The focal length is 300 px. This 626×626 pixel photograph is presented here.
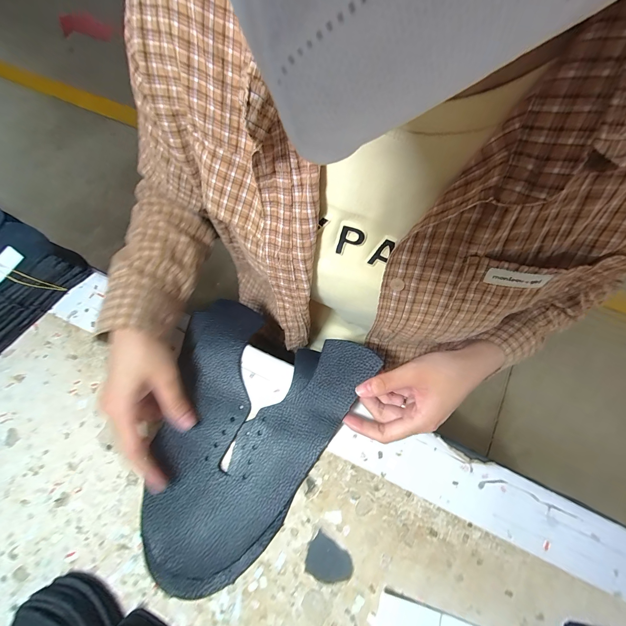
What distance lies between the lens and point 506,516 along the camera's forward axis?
27.7 cm

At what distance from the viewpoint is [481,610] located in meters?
0.258

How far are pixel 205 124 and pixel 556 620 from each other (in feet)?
1.577

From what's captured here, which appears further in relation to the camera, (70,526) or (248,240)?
(70,526)

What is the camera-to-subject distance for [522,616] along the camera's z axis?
10.09 inches

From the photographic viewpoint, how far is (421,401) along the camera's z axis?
0.876 feet

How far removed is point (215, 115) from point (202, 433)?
0.277m

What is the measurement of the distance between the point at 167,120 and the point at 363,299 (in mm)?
196

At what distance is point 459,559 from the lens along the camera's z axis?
0.270 m

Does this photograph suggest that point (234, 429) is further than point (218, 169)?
Yes

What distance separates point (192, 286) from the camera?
1.142 ft

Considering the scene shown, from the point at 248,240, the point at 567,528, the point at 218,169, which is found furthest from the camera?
the point at 567,528

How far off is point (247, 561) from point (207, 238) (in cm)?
34.4

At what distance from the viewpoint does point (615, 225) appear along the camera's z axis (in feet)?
0.565

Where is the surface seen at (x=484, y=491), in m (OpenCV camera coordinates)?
(0.163, 0.170, 0.284)

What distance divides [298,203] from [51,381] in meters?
0.345

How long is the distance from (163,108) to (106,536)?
37.2 cm

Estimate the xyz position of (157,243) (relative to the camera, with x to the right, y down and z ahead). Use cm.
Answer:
(-16.7, -7.5, 32.1)

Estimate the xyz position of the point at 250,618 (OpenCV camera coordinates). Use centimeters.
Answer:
(-5.5, 26.7, 26.1)

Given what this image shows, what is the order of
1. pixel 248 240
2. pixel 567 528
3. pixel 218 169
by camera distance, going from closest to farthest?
pixel 218 169 → pixel 248 240 → pixel 567 528

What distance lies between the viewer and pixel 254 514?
28.3 cm

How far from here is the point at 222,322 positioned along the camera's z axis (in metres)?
0.343

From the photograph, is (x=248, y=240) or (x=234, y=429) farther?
(x=234, y=429)
